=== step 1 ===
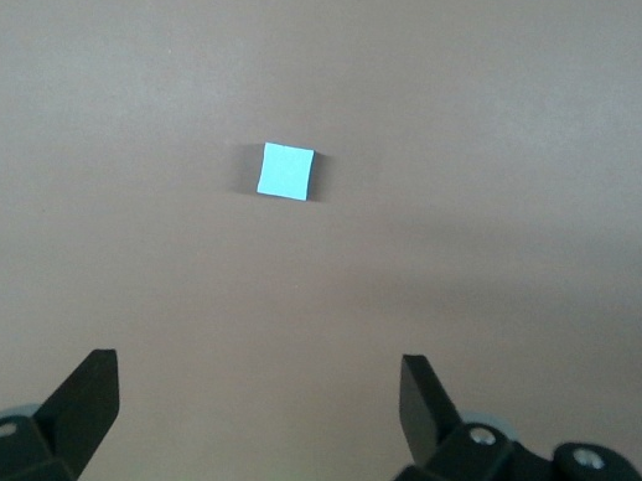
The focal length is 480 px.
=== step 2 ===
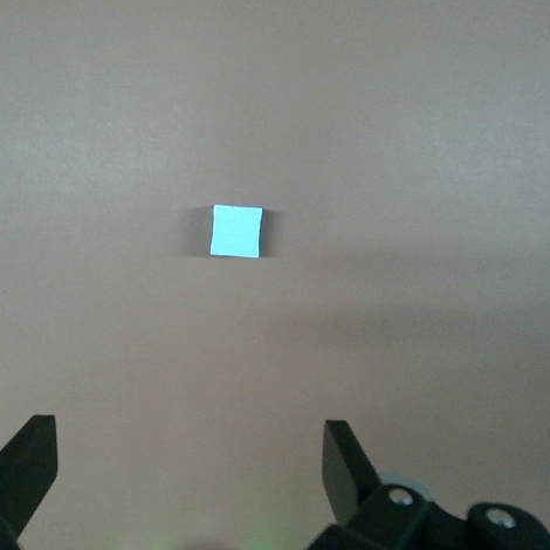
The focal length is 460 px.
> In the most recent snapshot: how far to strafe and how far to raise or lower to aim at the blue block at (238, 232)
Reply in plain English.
Just 3.3 centimeters to the right and 7.9 centimeters up.
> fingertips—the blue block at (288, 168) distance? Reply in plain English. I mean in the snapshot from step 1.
Around 42.5 centimeters, I'd say.
